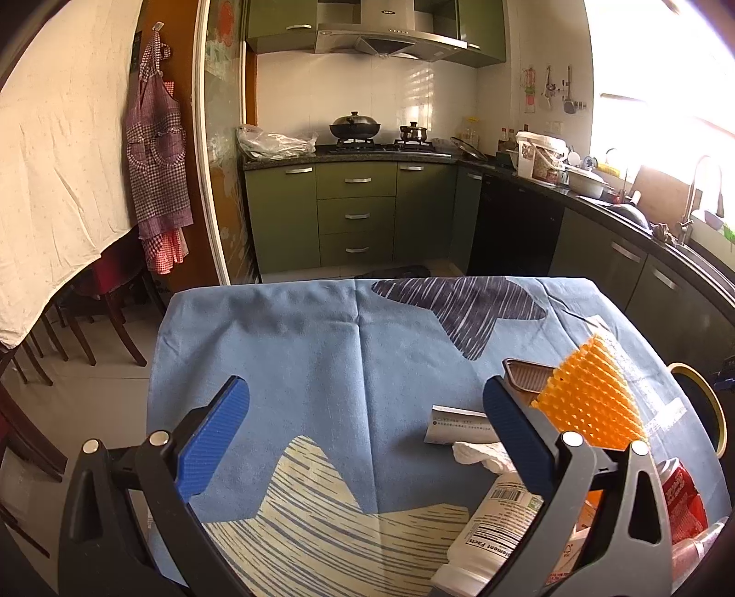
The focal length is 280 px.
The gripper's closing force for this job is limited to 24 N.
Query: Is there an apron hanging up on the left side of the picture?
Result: Yes, there is.
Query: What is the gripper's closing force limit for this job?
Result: 24 N
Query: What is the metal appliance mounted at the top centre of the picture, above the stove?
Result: It is a range hood.
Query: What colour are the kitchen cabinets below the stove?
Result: The cabinets below the stove are green.
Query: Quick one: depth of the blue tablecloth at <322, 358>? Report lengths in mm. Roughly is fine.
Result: about 268 mm
